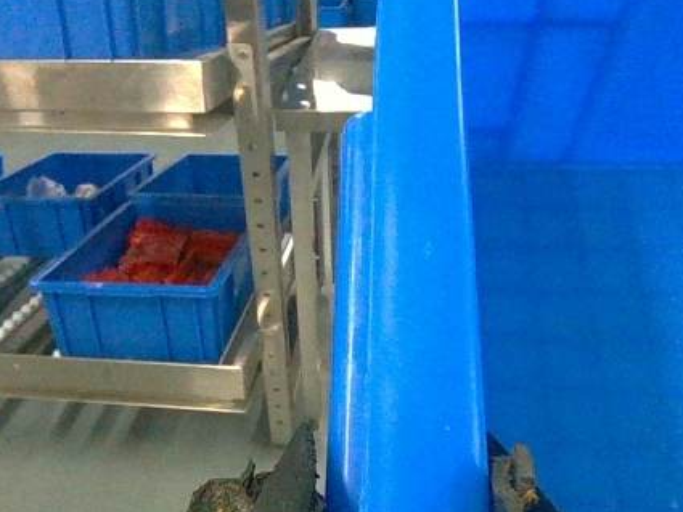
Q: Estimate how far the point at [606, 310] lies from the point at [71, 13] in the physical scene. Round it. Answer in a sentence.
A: My estimate is 85cm.
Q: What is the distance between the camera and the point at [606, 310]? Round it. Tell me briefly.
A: Looks like 26cm.
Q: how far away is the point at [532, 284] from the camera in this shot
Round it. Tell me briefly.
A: Roughly 28cm.
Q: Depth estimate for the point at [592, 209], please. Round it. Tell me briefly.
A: Looks like 30cm.
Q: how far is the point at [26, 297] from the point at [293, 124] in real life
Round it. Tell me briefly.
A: Roughly 75cm.
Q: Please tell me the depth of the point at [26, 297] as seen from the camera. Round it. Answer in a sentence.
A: It's roughly 141cm from the lens.
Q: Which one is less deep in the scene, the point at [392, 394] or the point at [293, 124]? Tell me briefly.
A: The point at [392, 394], by the look of it.
